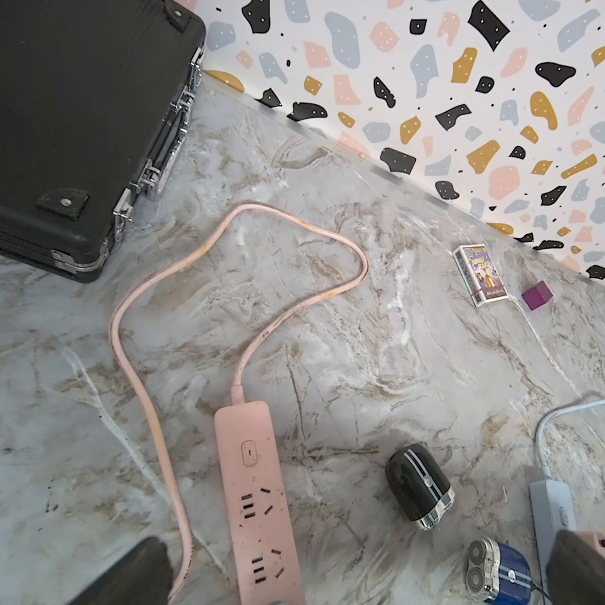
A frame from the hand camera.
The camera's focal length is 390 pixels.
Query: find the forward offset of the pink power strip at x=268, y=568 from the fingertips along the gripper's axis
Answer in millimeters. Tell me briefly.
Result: 119 mm along the approach axis.
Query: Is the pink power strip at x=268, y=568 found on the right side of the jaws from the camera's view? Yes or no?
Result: no
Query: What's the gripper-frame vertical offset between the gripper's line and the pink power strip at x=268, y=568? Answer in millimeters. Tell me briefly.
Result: Approximately 184 mm down.
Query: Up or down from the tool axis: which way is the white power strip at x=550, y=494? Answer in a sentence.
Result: You'd move down.
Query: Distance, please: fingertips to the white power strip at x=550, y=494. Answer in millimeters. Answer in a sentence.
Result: The white power strip at x=550, y=494 is 444 mm away.
